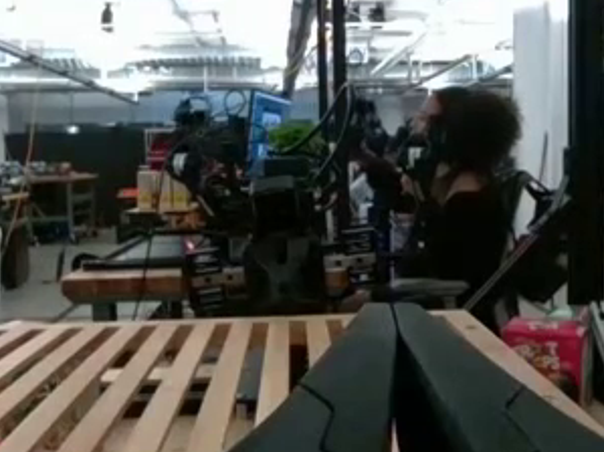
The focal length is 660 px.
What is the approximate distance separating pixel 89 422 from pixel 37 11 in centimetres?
546.9

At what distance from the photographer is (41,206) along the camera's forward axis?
217.36 inches

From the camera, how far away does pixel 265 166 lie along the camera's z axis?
0.71 m

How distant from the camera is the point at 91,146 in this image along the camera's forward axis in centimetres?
529.1

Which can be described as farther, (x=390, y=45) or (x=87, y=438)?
(x=390, y=45)

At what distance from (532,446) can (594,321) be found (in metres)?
0.77

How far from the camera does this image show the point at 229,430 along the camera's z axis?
1.005 ft

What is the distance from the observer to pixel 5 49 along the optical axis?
5.08 metres

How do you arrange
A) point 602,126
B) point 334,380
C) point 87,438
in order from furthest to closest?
1. point 602,126
2. point 87,438
3. point 334,380

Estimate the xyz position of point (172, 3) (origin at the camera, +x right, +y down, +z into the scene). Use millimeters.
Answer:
(-978, -1701, 5029)

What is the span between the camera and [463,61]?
16.411 ft

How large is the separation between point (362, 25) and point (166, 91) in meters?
1.62

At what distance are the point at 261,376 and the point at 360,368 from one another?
300 mm

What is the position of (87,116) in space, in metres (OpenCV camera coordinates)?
(-1.701, -0.880, 5.314)

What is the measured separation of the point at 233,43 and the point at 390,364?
5288 mm

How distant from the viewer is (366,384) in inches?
2.91

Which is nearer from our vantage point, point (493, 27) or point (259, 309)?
point (259, 309)

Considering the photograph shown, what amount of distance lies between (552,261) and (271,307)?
37.9cm

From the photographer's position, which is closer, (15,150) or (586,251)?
(586,251)

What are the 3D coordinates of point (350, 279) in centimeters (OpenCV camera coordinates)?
(4.8, 5.2, 63.7)

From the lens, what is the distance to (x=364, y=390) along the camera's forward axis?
0.239 ft

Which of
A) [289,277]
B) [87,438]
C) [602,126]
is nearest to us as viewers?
[87,438]

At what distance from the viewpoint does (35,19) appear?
5.14m
